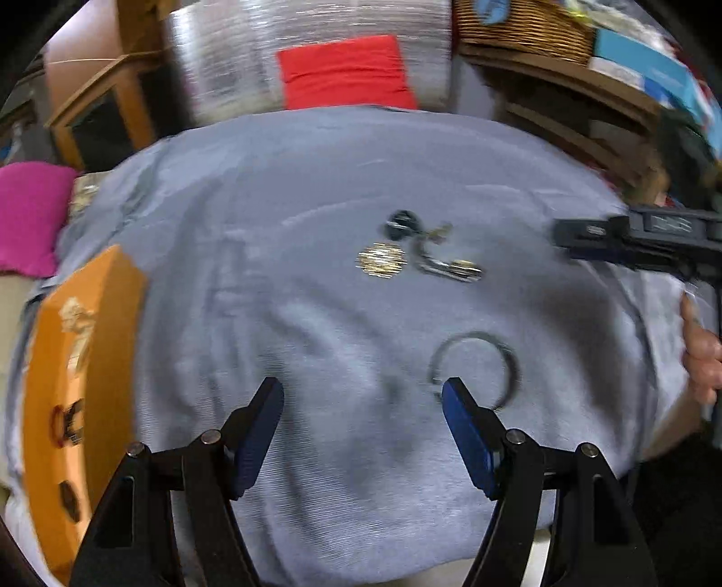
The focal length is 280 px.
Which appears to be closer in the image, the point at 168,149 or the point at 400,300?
the point at 400,300

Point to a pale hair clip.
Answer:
(74, 316)

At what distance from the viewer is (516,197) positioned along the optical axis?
304mm

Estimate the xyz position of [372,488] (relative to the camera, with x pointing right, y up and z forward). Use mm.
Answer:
(7, -106, 141)

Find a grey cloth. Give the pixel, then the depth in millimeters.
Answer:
(317,272), 245 millimeters

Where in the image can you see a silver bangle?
(474, 366)

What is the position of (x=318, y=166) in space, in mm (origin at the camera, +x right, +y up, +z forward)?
(-64, 226, 394)

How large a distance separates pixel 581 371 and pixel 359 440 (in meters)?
0.175

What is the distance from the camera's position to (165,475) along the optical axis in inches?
2.25

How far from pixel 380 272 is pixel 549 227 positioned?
0.725 feet

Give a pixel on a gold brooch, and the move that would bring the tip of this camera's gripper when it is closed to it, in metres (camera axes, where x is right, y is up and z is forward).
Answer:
[381,259], offset (0.020, 0.079, 0.108)

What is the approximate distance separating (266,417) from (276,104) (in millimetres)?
1071

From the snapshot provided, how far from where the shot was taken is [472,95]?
816mm

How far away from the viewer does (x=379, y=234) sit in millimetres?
266

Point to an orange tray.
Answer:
[104,324]

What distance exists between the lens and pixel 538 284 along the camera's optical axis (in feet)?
0.694

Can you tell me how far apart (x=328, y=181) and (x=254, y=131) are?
0.311m

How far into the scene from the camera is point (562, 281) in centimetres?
21.1

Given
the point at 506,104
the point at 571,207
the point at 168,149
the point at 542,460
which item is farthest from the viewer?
the point at 506,104

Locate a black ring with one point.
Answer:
[400,221]

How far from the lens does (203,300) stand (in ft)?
0.761

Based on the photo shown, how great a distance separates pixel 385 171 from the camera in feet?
1.161

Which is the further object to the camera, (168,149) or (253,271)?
(168,149)
